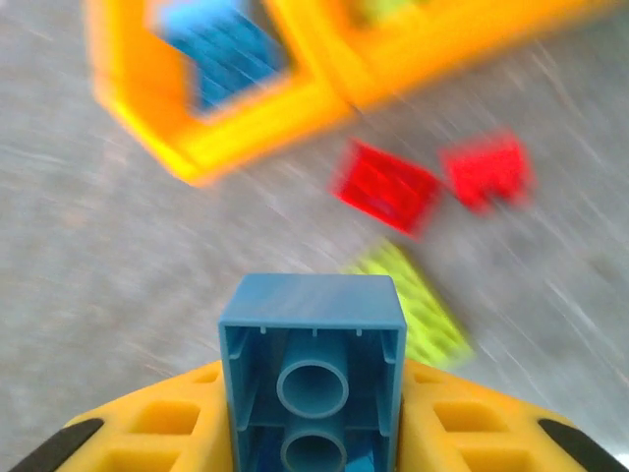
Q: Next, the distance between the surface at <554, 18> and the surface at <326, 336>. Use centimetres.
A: About 16.9 cm
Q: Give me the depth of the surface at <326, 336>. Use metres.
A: About 0.077 m
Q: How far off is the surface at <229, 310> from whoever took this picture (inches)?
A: About 2.8 in
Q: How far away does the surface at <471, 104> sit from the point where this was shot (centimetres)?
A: About 20.0 cm
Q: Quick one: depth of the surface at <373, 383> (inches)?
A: About 3.3 in
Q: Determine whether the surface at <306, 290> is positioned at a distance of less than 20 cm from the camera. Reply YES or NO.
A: YES
